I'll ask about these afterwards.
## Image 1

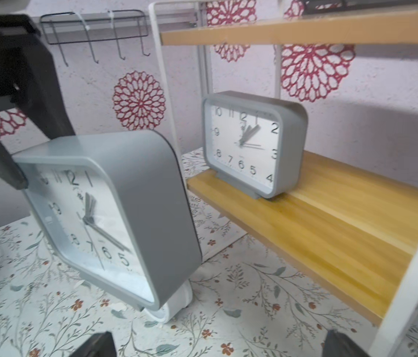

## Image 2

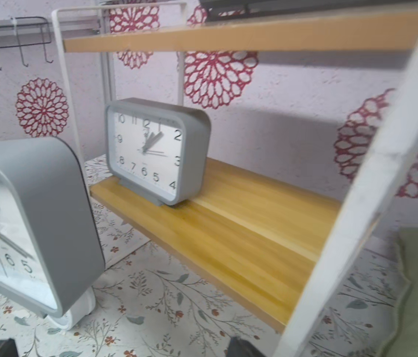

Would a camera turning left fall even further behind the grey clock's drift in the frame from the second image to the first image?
yes

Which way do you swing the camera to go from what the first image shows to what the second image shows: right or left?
right

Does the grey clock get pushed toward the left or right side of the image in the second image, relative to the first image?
left

